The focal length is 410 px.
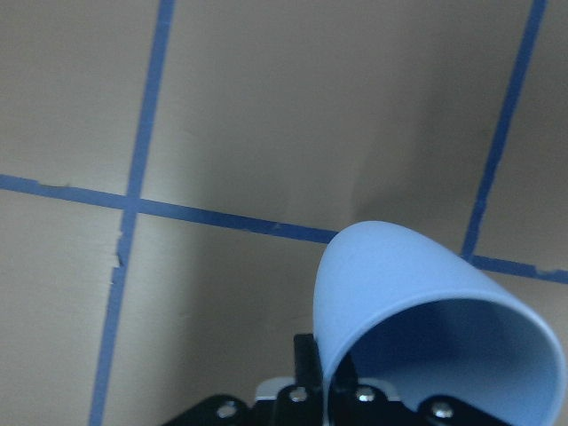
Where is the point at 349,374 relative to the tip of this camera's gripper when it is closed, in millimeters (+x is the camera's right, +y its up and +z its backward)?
(7, 8, 32)

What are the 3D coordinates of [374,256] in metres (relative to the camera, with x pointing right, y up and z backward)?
(0.037, -0.018, -0.176)

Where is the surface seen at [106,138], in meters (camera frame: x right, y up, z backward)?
(-0.117, 0.050, -0.269)

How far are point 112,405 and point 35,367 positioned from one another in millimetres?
59

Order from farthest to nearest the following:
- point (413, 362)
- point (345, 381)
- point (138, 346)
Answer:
point (138, 346), point (413, 362), point (345, 381)

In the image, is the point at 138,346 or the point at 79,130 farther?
the point at 138,346

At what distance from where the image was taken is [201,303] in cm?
28.7

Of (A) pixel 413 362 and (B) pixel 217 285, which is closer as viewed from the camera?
(A) pixel 413 362

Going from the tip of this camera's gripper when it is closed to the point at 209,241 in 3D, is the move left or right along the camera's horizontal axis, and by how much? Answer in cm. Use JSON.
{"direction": "left", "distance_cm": 6.5}

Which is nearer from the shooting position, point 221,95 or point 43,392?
point 221,95

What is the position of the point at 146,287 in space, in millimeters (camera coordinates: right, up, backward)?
(-96, -51, -284)

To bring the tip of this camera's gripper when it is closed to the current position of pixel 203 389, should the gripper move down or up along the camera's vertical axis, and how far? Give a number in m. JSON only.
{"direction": "down", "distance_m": 0.068}

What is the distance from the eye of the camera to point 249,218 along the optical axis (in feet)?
0.92

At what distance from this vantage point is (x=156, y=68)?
0.27 meters

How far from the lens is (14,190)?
270mm

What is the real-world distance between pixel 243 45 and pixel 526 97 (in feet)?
0.64

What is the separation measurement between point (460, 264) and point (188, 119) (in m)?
0.19

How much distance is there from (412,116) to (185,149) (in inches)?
6.04

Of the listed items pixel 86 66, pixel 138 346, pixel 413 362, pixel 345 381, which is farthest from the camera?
pixel 138 346

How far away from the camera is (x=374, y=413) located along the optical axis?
0.11 meters

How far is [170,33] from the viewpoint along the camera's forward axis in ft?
0.86

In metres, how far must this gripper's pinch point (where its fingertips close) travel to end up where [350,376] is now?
0.04

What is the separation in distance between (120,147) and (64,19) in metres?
0.09

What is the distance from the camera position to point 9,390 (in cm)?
28.8

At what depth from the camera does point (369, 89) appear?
274 millimetres

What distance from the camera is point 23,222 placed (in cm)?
27.3

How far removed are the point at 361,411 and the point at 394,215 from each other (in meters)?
0.20
